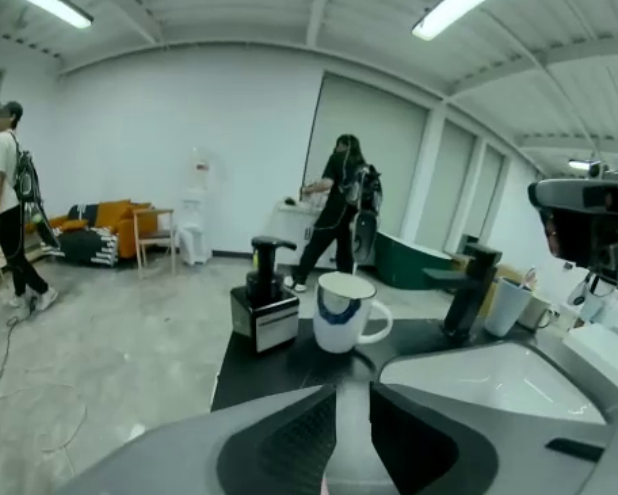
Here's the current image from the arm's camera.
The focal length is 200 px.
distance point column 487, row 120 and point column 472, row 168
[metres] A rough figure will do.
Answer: 0.8 m.
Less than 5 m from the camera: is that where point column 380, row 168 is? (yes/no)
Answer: Yes.
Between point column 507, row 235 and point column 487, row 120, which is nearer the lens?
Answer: Point column 487, row 120.
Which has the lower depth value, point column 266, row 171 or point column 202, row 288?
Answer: Point column 202, row 288.
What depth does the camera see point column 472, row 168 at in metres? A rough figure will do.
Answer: 2.8 m.
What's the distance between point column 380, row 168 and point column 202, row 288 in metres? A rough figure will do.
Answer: 2.6 m.
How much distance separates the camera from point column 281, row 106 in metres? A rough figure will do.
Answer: 2.4 m.
